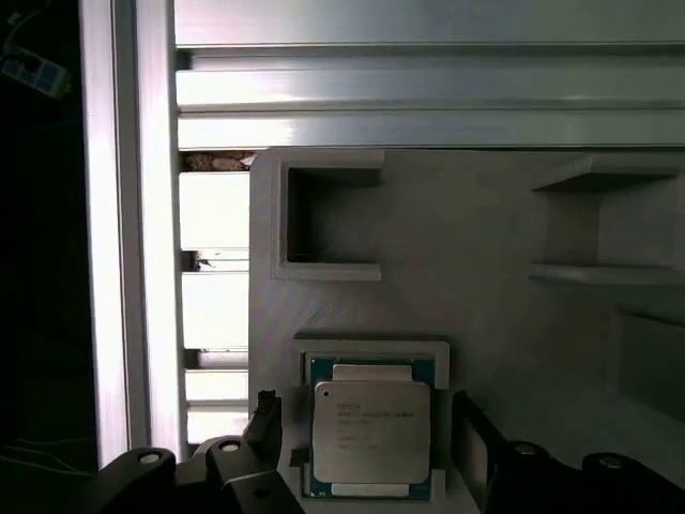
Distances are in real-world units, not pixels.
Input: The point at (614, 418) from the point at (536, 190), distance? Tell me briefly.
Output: About 9.6 centimetres.
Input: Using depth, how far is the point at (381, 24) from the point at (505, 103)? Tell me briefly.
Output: Best guess: 5.8 centimetres.
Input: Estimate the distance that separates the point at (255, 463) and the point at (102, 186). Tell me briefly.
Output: Just about 12.9 centimetres.
